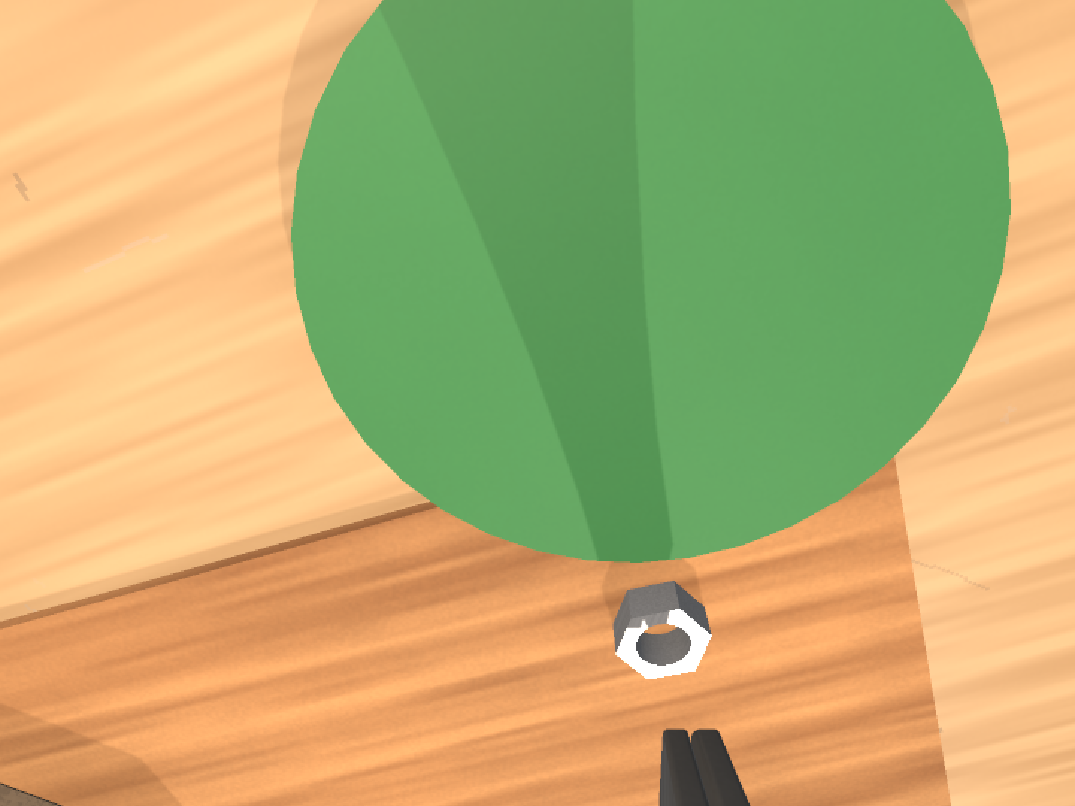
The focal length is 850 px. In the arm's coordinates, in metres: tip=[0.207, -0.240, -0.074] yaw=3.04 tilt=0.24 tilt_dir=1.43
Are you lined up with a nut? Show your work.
Nut: at (666, 645)
Going straight down, the gripper lands at: (666, 654)
Gap right in the image ≈ 0.000 m
Gap up in the image ≈ 0.004 m
Image right, in the arm's axes = (cos(yaw), sin(yaw)) = (cos(3.04), sin(3.04)) = (-0.995, 0.101)
Image up, in the arm's axes = (-sin(yaw), cos(yaw)) = (-0.101, -0.995)
Move = gap right · image right + gap up · image up = 0.000 · (-0.995, 0.101) + 0.004 · (-0.101, -0.995) = (0.000, -0.004) m
Target = tip + move = (0.207, -0.240) + (0.000, -0.004) = (0.207, -0.244) m
Length of the move = √(0.000² + (-0.004)²) = 0.004 m
Lined up (within 0.02 m)? 0.004 < 0.02, so yes
